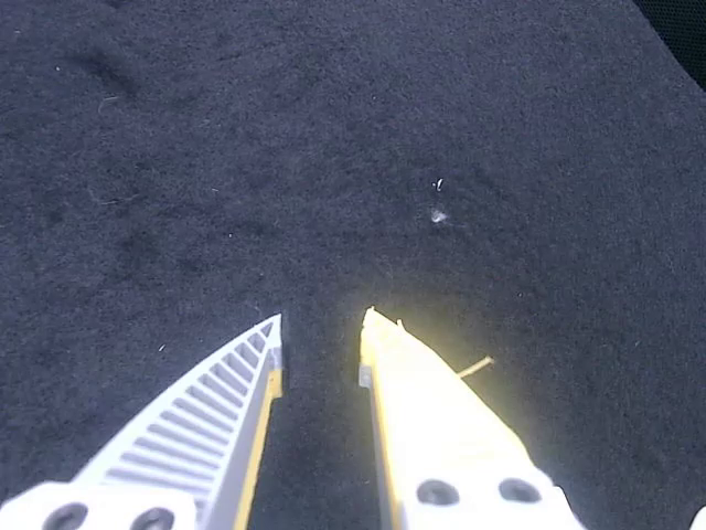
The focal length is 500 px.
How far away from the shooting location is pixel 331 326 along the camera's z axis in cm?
19.6

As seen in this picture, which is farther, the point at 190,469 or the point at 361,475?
the point at 361,475

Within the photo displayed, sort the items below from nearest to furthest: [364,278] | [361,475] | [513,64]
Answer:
[361,475] < [364,278] < [513,64]

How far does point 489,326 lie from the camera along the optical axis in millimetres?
223

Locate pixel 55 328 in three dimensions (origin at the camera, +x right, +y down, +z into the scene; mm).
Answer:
(-95, 20, 161)

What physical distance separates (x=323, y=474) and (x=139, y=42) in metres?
0.187

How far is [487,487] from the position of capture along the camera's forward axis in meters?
0.076

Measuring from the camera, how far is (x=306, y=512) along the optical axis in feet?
0.555

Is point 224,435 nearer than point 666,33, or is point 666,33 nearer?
point 224,435

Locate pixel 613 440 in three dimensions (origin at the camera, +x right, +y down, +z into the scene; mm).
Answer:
(118, 79, 225)

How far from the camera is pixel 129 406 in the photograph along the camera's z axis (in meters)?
0.161

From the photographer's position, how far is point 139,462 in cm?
8.8

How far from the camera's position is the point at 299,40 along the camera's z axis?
0.242 metres

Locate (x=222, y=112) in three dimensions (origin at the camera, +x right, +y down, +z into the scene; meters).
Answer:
(-0.055, -0.065, 0.213)

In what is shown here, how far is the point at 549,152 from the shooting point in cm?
27.9

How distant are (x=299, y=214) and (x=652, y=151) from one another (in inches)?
9.39

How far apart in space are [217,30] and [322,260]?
11.7cm

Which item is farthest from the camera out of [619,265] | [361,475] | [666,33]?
[666,33]

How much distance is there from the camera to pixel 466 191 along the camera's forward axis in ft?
0.810

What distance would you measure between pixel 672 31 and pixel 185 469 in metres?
0.434

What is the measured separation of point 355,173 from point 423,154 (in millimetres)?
41

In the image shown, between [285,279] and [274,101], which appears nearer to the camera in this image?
[285,279]

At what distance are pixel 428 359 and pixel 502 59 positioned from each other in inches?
9.33
